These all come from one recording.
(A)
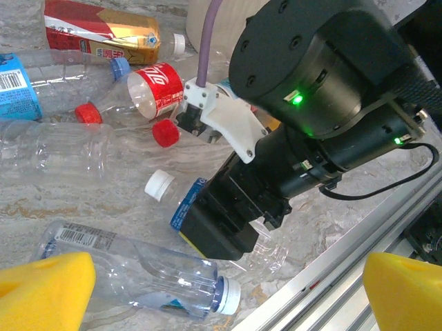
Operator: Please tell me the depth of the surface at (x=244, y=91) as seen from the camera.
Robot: 0.136 m.
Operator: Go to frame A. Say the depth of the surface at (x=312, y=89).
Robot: 0.126 m.
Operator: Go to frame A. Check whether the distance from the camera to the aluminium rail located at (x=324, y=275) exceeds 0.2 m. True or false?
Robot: True.
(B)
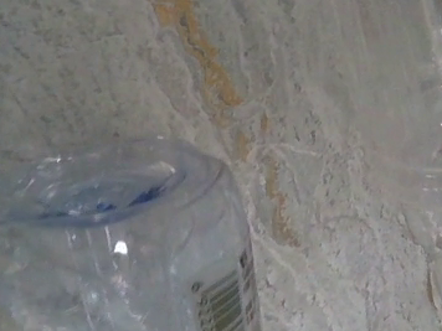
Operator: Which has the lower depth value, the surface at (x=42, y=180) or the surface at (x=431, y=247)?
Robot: The surface at (x=42, y=180).
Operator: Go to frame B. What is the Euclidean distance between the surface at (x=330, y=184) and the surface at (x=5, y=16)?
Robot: 0.109 m.
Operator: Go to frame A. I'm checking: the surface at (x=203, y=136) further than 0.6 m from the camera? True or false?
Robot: False.
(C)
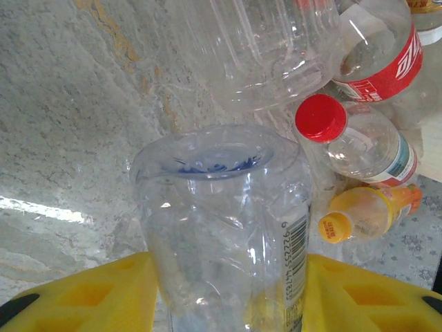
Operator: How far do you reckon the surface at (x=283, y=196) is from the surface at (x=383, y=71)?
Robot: 0.158 m.
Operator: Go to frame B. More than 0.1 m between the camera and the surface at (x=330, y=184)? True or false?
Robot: True.
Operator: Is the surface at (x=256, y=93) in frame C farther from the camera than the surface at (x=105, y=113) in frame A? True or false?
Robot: False.
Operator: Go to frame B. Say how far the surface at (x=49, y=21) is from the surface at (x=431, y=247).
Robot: 0.168 m.
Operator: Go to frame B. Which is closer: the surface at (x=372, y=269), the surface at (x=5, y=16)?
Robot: The surface at (x=5, y=16).
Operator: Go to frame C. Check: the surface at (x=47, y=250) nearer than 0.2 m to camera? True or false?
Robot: True.
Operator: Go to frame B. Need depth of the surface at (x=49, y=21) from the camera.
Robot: 0.106 m.
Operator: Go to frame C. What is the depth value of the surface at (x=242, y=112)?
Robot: 0.186 m.
